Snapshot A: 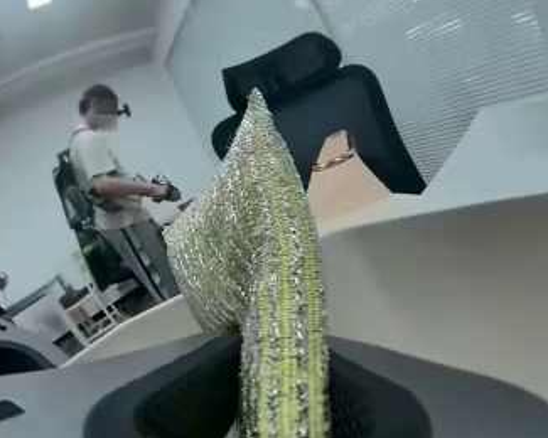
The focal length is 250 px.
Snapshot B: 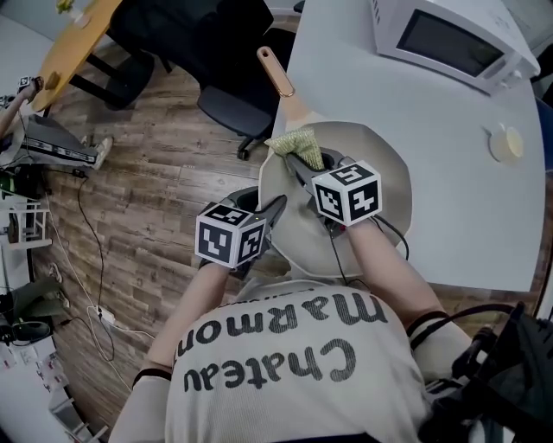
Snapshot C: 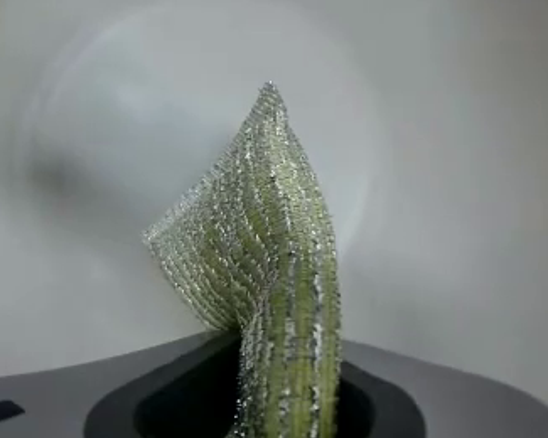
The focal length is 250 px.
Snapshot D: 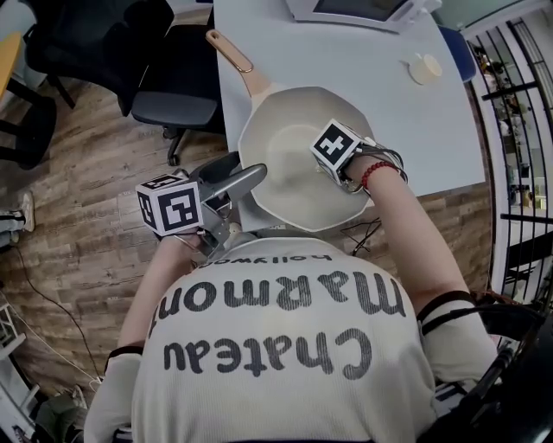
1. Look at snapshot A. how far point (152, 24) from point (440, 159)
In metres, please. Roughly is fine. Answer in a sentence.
The distance is about 3.4m.
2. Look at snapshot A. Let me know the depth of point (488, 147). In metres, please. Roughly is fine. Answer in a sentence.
The camera is 0.3m from point (488, 147).
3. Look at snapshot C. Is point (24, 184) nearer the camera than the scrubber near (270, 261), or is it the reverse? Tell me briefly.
Should be the scrubber near (270, 261).
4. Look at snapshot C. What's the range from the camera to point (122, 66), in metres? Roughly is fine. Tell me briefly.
Estimated at 0.1m.
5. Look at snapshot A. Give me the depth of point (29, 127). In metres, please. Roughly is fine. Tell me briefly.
Somewhere near 2.1m.
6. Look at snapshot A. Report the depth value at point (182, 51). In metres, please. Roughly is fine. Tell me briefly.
Maybe 2.3m.
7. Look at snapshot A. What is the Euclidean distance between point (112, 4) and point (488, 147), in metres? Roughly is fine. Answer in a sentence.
I'd say 3.3m.
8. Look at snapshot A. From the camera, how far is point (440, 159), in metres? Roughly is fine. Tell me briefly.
About 1.2m from the camera.
